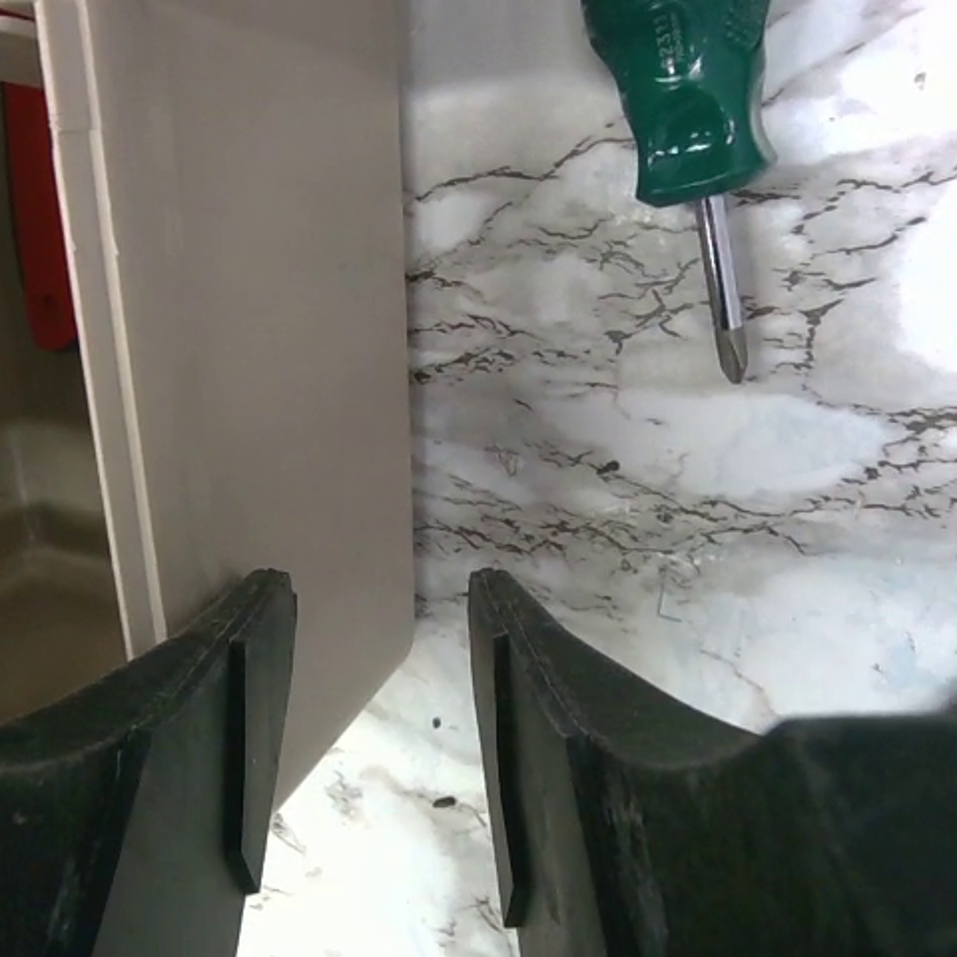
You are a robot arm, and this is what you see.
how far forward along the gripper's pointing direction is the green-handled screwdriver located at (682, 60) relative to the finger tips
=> about 6.4 centimetres
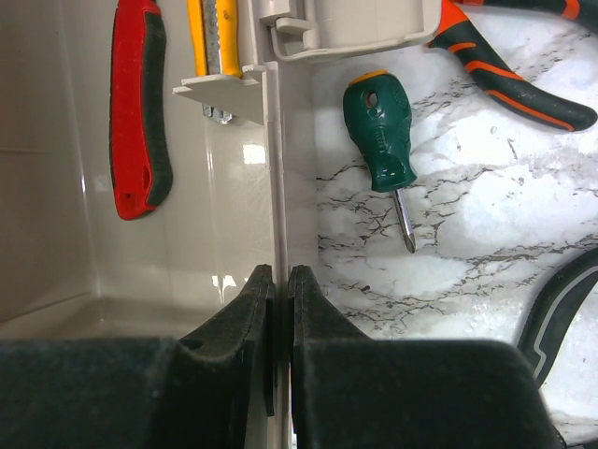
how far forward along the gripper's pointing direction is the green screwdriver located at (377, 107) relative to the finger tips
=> about 7.9 centimetres
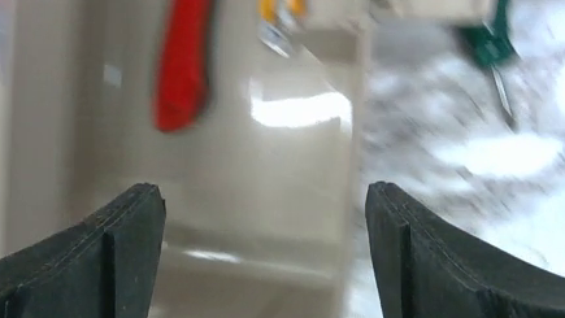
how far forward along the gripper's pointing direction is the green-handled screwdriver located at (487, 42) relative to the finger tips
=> about 14.2 centimetres
